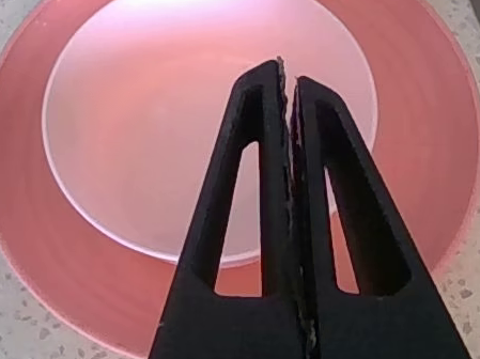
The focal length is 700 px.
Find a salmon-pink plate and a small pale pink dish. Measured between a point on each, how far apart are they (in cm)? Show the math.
Salmon-pink plate: at (99, 282), depth ≈ 23.4 cm
Small pale pink dish: at (152, 63), depth ≈ 26.0 cm
Offset in the image plane ≈ 7.7 cm
Depth offset = 26.0 − 23.4 = 2.6 cm
Straight-line distance = √(offset in the image plane² + depth offset²) = √(7.7² + 2.6²) = 8.1 cm
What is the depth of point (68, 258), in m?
0.235
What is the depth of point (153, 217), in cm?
23.4
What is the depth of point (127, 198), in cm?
23.2
